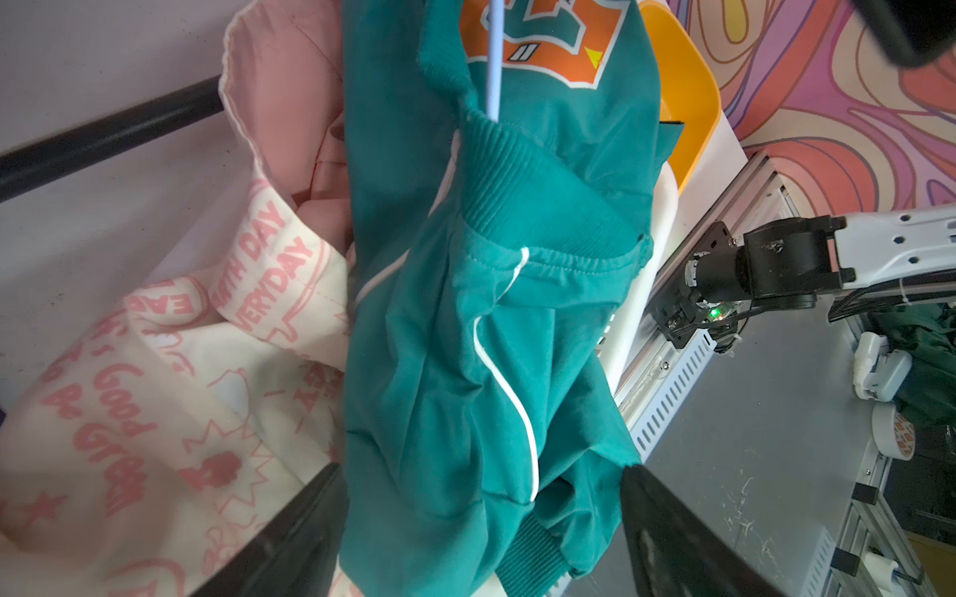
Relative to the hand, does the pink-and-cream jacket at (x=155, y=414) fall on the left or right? It's left for the pink-and-cream jacket at (x=155, y=414).
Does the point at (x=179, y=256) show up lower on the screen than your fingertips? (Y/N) N.
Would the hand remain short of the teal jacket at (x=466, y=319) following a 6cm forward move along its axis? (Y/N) N
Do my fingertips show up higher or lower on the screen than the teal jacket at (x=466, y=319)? The fingertips are lower in the picture.
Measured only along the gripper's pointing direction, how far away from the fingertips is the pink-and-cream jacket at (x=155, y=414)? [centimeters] Around 2.2cm to go.
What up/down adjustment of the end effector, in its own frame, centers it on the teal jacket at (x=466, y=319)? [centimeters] Shift 3.1cm up.
